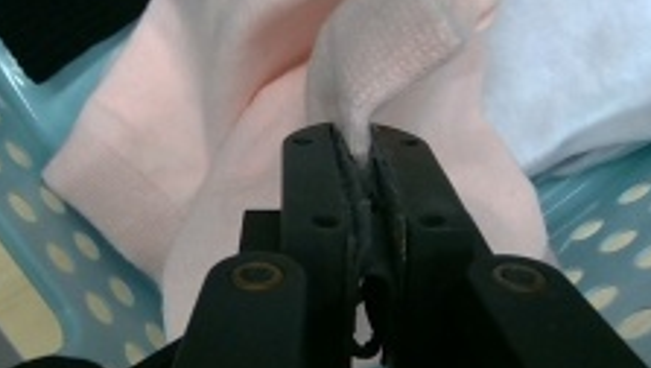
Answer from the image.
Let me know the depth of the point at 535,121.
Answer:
16.5 cm.
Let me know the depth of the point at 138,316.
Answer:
16.2 cm.
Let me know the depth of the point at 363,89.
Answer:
11.6 cm.
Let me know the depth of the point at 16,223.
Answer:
14.2 cm.
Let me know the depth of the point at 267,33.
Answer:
12.6 cm.
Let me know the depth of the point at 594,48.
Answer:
15.6 cm.
